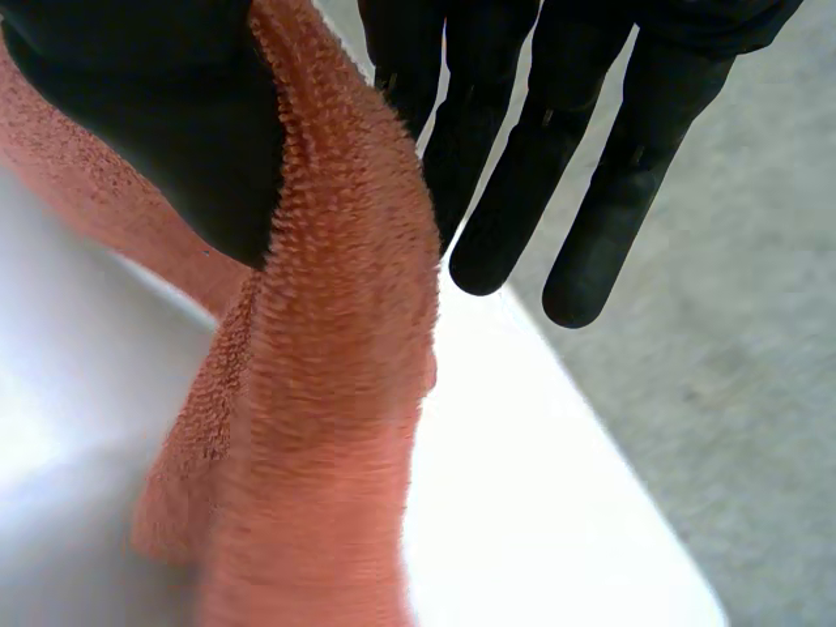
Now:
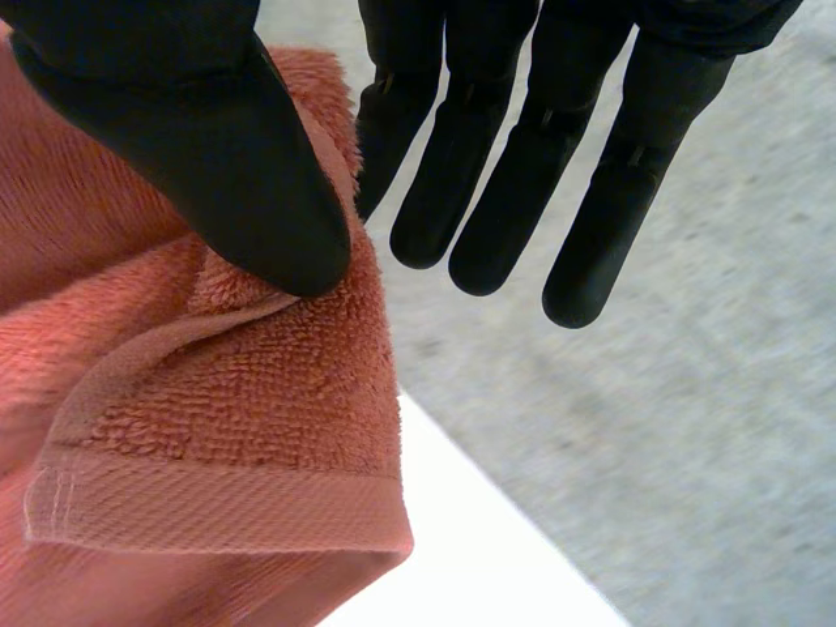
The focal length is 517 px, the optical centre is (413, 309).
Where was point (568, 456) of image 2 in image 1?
[691, 408]
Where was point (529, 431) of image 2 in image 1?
[653, 373]
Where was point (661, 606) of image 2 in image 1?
[756, 581]
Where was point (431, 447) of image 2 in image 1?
[545, 367]
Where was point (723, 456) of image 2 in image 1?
out of view
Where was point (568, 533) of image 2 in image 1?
[669, 485]
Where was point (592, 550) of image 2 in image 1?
[692, 508]
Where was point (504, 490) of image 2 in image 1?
[609, 427]
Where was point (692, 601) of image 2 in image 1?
[796, 586]
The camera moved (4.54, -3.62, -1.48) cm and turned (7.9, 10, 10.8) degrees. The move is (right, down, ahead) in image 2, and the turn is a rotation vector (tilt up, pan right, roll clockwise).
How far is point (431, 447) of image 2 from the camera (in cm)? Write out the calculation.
In image 1: (545, 367)
Lens distortion: small
With the camera's turn undone = (545, 367) rotated by (-7.9, -10, -10.8) degrees = (469, 420)
Shift in x = 469 - 431 = 38 px
Pixels from centre = 469 - 413 = 56 px
Depth = (focal length × move right - pixels from centre × move ahead) / shift = (517 × 4.54 - 56 × (-1.48)) / 38 = (2347.18 - (-82.88)) / 38 = 2430.06 / 38 = 63.9 cm
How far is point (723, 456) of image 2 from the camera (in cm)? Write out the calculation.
In image 1: out of view, so can't triangulate
Depth by eye ≈ 55.6 cm
